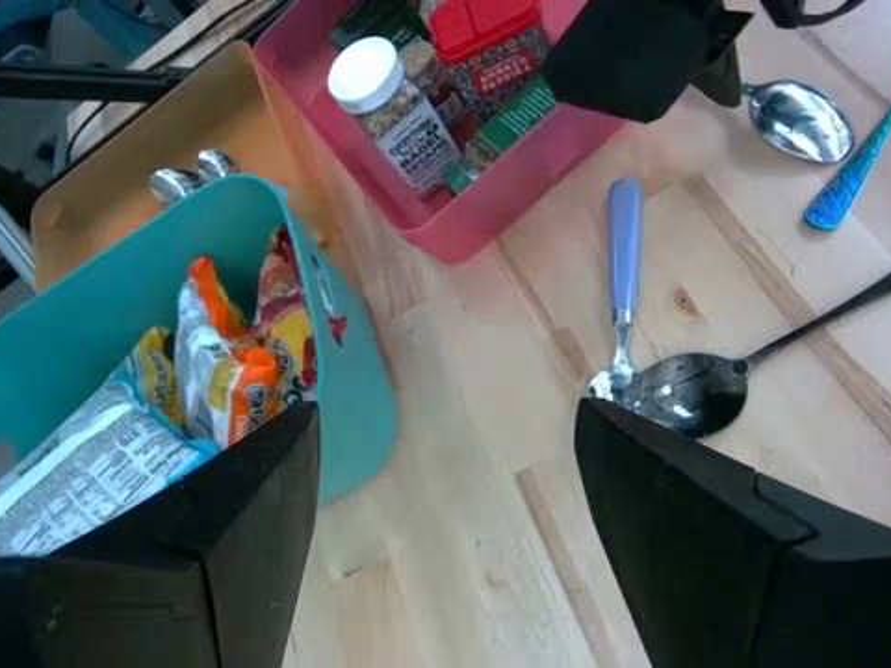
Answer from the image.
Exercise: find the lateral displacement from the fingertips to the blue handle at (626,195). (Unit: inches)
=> 4.9 inches right
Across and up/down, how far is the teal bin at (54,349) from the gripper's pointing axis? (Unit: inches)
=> 10.2 inches left, then 4.2 inches down
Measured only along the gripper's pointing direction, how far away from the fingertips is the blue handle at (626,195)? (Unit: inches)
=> ~10.8 inches
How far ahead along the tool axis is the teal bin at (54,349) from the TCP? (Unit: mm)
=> ~302 millimetres
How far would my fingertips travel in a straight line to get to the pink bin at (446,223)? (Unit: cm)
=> ~27.2 centimetres
